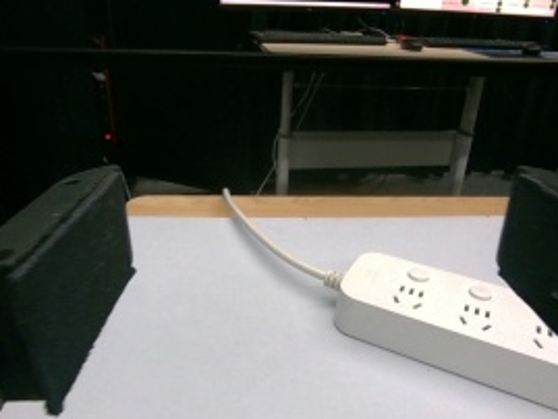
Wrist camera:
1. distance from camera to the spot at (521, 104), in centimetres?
242.1cm
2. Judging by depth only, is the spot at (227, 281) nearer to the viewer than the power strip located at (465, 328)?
No
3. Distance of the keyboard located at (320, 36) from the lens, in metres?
1.506m
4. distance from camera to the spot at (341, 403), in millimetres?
253mm
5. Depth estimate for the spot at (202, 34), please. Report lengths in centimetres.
184.4cm
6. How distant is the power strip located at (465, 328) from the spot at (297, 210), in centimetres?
27.2cm
